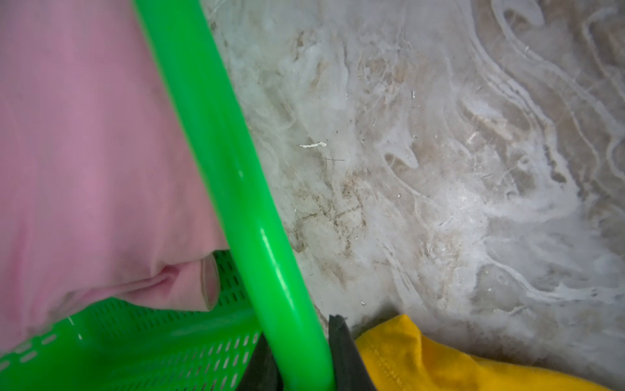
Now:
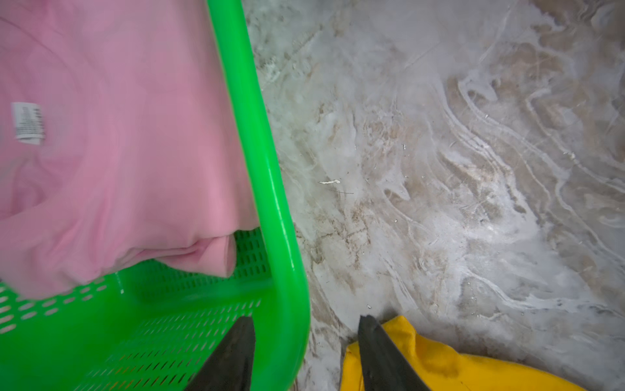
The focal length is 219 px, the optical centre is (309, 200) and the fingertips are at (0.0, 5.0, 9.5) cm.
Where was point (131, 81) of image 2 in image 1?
out of view
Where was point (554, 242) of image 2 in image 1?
[597, 219]
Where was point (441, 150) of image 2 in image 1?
[462, 98]
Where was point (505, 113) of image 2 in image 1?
[553, 43]
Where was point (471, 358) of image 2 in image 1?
[492, 368]
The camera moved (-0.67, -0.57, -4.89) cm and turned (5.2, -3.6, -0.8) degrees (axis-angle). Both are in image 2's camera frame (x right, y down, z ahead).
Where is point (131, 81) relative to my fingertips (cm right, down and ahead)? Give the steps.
Same point in image 1: out of view, so can't triangulate
Estimated depth ≈ 17.5 cm
Right of the camera ≈ -14.3 cm
Down from the camera ≈ -8.9 cm
From the fingertips = (right, down, depth) - fingertips = (-14.3, -8.9, 17.5) - (0.0, 5.0, 9.5) = (-14.3, -13.9, 8.0) cm
Is that point where the fingertips would close? no
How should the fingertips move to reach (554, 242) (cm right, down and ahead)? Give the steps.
Same point in image 1: (597, 219)
Lens distortion: small
With the camera's turn undone = (597, 219) rotated by (-5.2, 3.6, 0.8) degrees = (642, 247)
Disparity in x = 642 - 554 = 88 px
Pixels from centre = 642 - 309 = 333 px
Depth = (focal length · move right - pixels from centre · move ahead) / disparity = (219 · (-0.67) - 333 · (-4.89)) / 88 = (-146.73 - (-1628.37)) / 88 = 1481.64 / 88 = 16.8 cm
Right of the camera ≈ 18.9 cm
Down from the camera ≈ 3.0 cm
From the fingertips = (right, down, depth) - fingertips = (18.9, 3.0, 16.8) - (0.0, 5.0, 9.5) = (18.9, -2.0, 7.3) cm
Is that point where the fingertips would close? no
